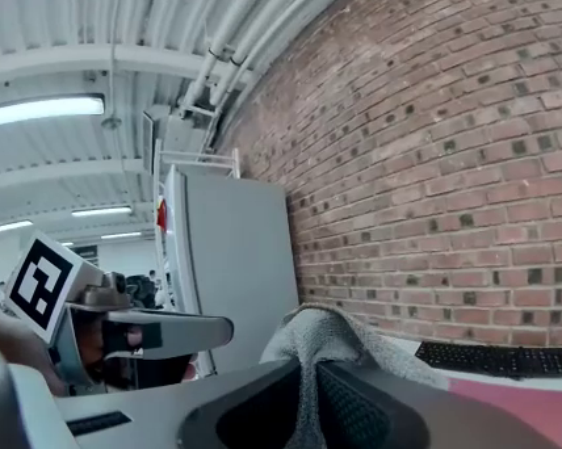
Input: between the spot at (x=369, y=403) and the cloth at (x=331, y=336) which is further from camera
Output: My answer is the cloth at (x=331, y=336).
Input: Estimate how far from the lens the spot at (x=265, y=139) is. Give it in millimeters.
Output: It's roughly 1355 millimeters from the lens.
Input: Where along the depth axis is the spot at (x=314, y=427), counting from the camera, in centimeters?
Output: It's about 8 centimeters away.
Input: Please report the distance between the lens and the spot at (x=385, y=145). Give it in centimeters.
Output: The camera is 66 centimeters from the spot at (x=385, y=145).
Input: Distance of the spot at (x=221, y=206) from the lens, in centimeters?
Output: I'd estimate 84 centimeters.
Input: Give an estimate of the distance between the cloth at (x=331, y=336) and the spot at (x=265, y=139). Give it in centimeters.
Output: They're about 142 centimeters apart.
